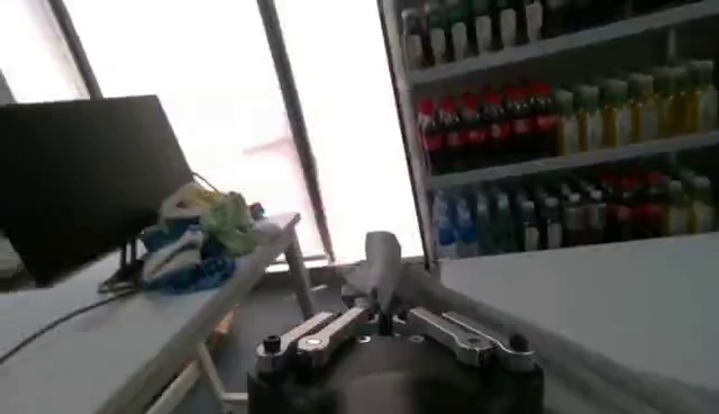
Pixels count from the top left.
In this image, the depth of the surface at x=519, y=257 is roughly 21.7 inches.
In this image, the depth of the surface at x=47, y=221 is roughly 27.2 inches.
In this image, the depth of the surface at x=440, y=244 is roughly 54.6 inches.
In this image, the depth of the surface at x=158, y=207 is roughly 37.7 inches.
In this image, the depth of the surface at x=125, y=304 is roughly 28.3 inches.
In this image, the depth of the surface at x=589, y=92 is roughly 44.9 inches.
